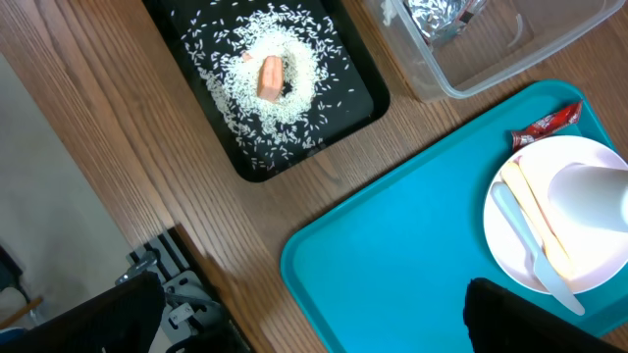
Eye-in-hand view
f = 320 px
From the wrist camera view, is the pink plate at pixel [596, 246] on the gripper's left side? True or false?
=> false
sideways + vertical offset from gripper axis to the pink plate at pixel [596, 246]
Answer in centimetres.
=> right: 33.7 centimetres and down: 16.9 centimetres
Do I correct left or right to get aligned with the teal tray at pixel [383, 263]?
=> right
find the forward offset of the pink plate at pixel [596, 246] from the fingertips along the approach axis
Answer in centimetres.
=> roughly 23.4 centimetres
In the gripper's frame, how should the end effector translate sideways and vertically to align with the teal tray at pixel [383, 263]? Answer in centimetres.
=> right: 8.3 centimetres and down: 19.2 centimetres
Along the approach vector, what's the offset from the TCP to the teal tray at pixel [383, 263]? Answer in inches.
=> roughly 9.1 inches
